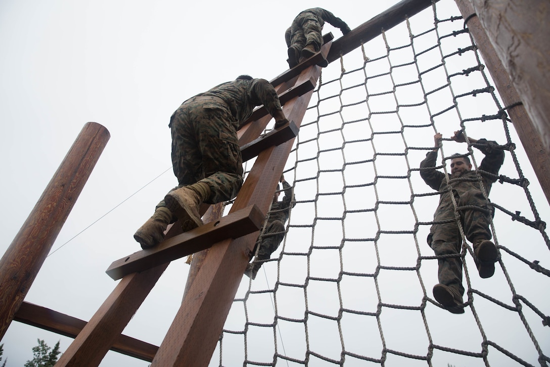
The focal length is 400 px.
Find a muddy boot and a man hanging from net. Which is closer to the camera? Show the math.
Muddy boot: at (187, 204), depth ≈ 222.7 cm
Man hanging from net: at (468, 217), depth ≈ 363.6 cm
Compare the depths: 222.7 < 363.6
Closer: muddy boot
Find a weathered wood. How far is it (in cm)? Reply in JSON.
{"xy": [189, 242], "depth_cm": 212.4}
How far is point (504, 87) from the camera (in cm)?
279.1
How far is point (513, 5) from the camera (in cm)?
92.1
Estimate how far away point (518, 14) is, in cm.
90.7
